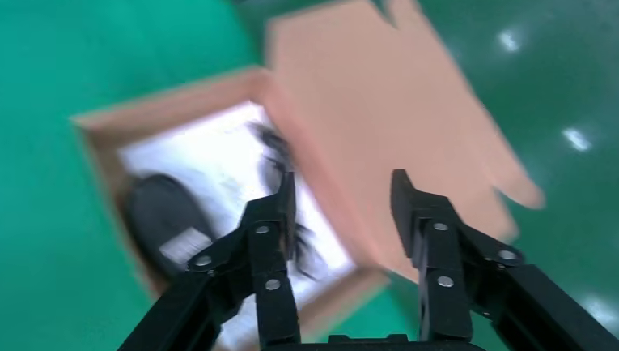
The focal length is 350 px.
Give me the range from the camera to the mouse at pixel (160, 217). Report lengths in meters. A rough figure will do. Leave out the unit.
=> 0.30
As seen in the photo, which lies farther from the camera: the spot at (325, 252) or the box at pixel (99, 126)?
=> spot at (325, 252)
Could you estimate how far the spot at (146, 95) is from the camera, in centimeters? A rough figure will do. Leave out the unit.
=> 37
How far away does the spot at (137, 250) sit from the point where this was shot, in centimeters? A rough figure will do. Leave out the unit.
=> 30
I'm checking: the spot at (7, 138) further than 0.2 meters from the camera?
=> yes
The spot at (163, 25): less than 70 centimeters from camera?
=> yes
